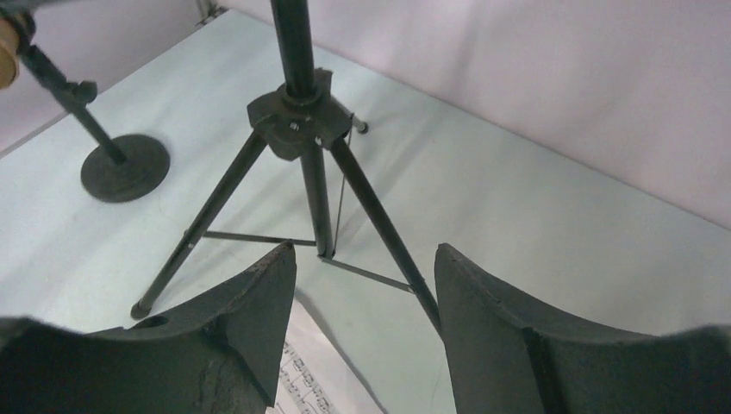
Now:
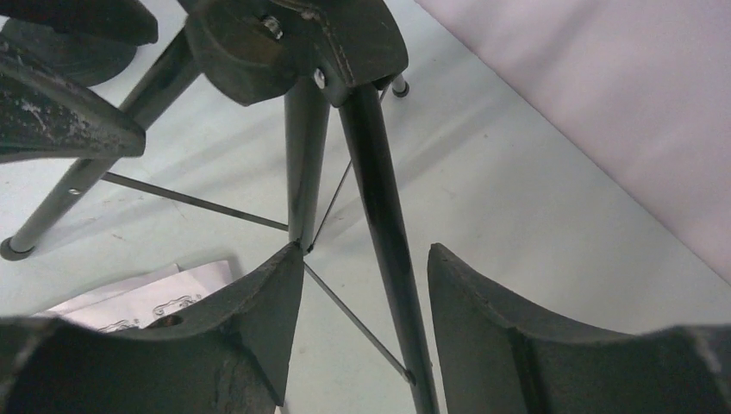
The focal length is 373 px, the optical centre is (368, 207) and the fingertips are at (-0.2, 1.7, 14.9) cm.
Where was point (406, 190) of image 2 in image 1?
[388, 195]
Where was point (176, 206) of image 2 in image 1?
[245, 245]
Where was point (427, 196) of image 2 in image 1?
[405, 195]
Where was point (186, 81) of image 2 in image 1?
[252, 161]
